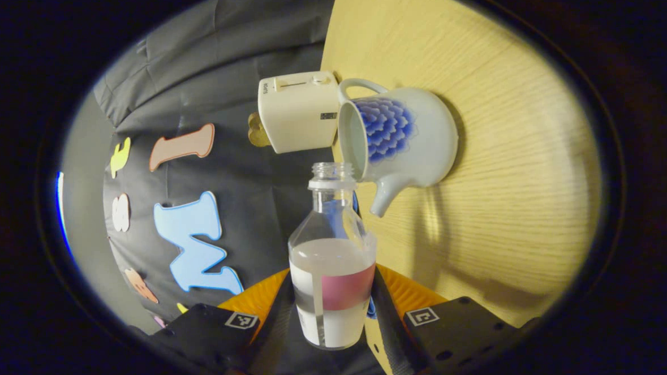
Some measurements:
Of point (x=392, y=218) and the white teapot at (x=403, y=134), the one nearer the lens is the white teapot at (x=403, y=134).
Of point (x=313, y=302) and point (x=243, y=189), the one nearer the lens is point (x=313, y=302).
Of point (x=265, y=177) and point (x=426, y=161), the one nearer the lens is point (x=426, y=161).
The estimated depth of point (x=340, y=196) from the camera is 107 millimeters.
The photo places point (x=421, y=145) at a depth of 94 millimeters.
